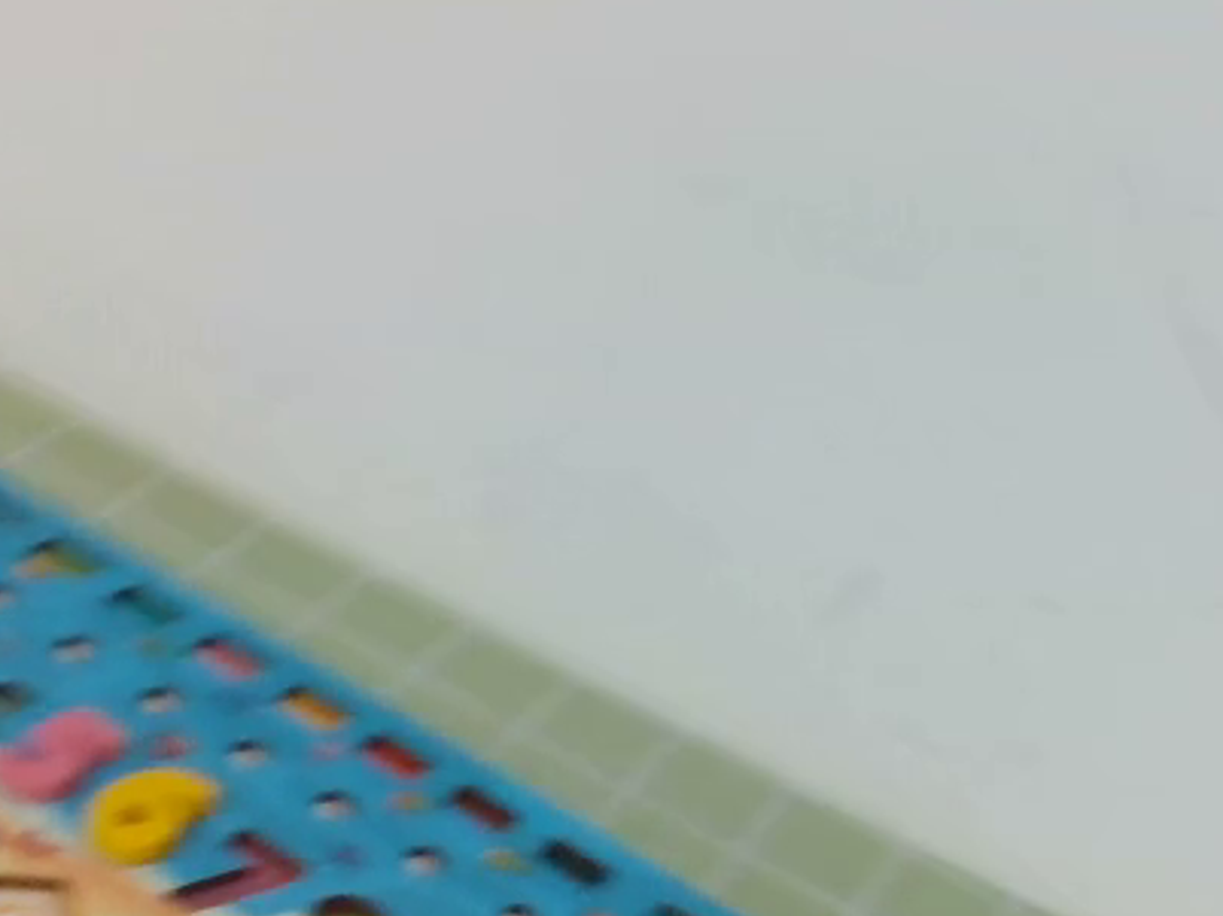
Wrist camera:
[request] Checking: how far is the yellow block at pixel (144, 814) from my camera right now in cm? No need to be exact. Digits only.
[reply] 60
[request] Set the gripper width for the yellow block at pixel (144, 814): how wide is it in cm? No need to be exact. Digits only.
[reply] 4
